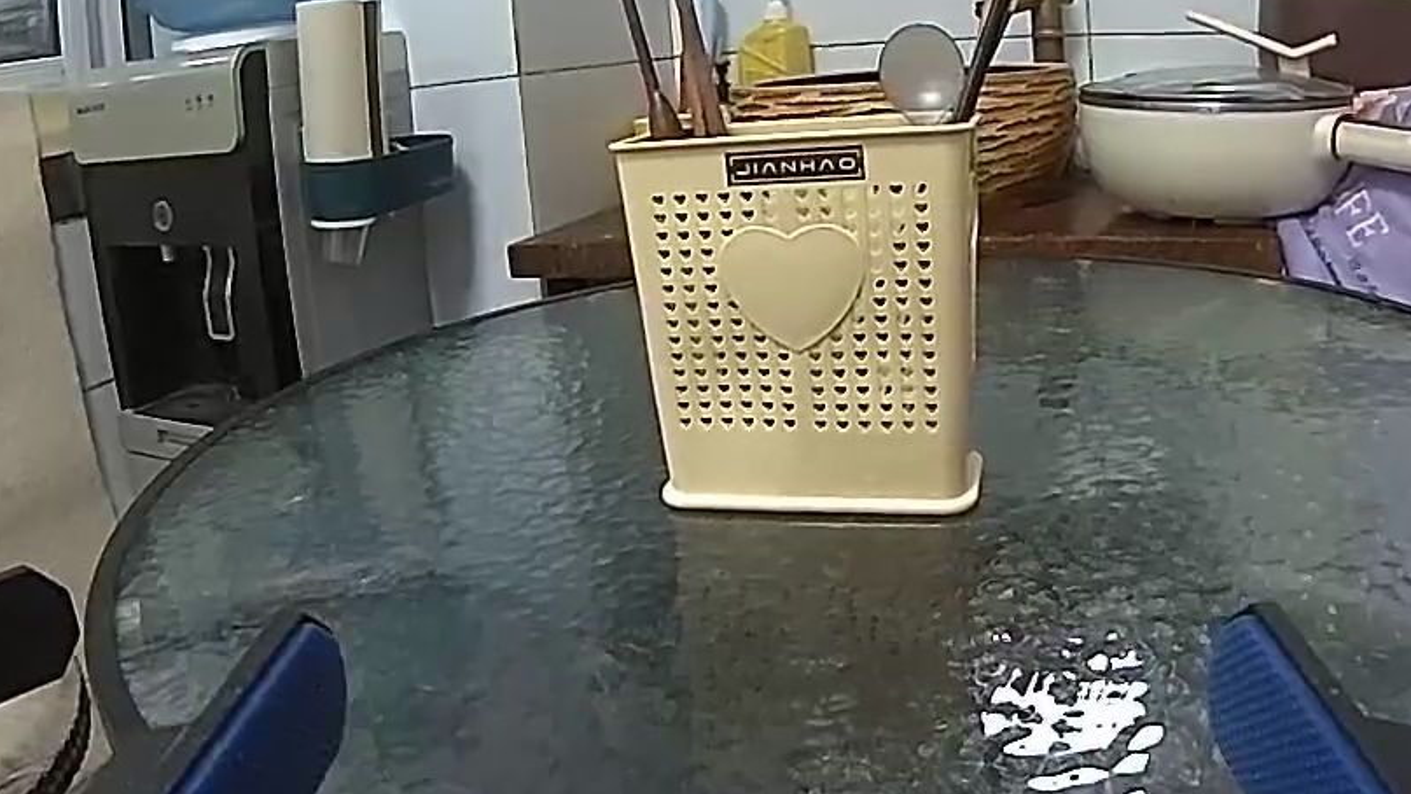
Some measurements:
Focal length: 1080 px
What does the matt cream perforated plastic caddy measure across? 5 in
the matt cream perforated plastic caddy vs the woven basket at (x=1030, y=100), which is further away the woven basket
